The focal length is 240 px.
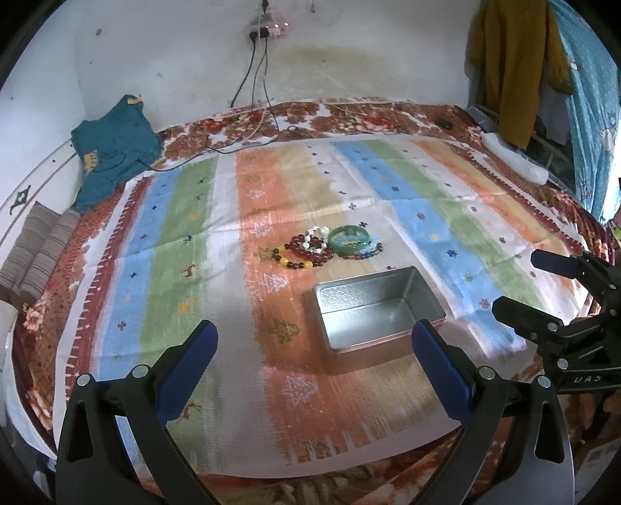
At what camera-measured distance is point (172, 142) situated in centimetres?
75.9

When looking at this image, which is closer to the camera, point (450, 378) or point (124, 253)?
point (450, 378)

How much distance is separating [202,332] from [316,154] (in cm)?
66.9

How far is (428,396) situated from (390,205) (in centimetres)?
38.0

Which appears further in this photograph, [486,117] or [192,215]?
[486,117]

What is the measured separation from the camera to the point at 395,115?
0.914m

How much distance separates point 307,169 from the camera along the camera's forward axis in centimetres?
60.4

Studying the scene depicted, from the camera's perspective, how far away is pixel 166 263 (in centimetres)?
37.8

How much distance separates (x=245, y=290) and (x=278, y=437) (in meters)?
0.209

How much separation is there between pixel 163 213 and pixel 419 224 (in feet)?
1.905

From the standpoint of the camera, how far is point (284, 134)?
78.6 centimetres

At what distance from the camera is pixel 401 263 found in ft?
1.260

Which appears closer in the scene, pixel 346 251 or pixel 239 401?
pixel 239 401

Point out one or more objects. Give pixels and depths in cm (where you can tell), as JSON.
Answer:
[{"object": "striped cloth", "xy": [194, 241], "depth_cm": 41.2}, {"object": "teal garment", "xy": [113, 148]}]

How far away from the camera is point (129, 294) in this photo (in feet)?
1.073

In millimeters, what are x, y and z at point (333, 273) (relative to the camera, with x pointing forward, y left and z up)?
(375, -29, -27)

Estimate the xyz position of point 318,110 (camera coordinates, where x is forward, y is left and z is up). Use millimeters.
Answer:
(894, -16, 628)

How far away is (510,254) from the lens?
39.7cm
